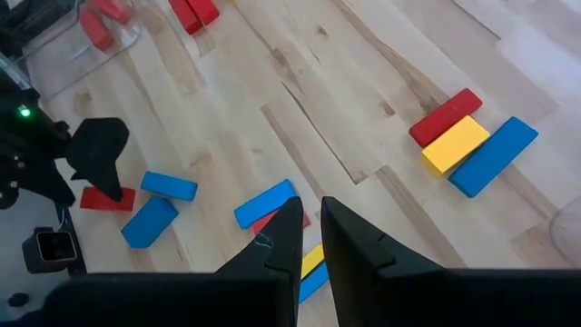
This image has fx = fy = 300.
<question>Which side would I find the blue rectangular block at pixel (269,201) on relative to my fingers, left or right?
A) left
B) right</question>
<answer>A</answer>
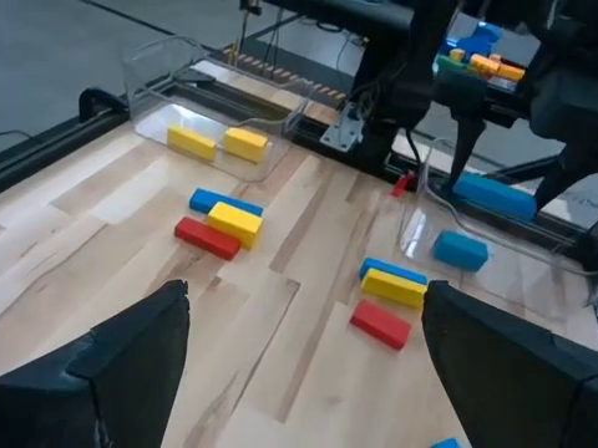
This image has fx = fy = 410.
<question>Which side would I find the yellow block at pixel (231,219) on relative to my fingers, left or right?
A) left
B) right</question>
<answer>A</answer>
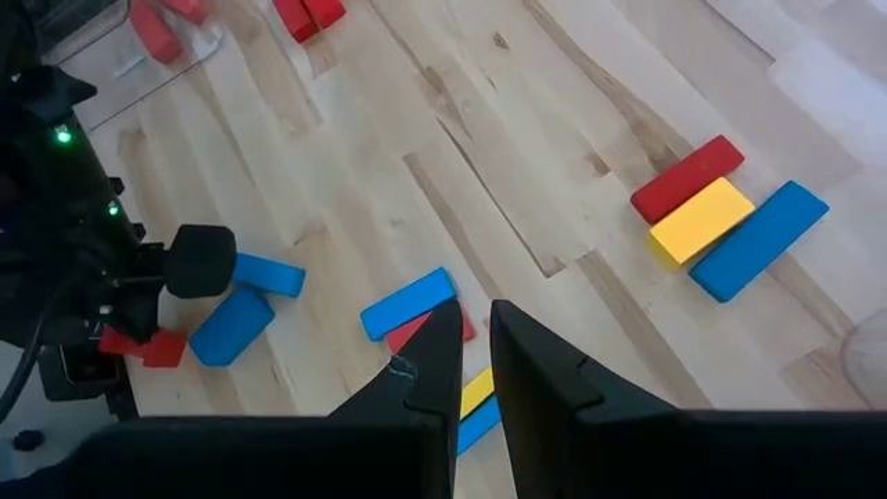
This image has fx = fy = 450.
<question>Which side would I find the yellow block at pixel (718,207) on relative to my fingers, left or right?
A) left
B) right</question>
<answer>B</answer>
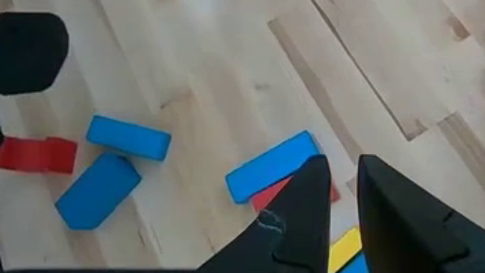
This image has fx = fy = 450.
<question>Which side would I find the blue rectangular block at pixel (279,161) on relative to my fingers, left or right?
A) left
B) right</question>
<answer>A</answer>
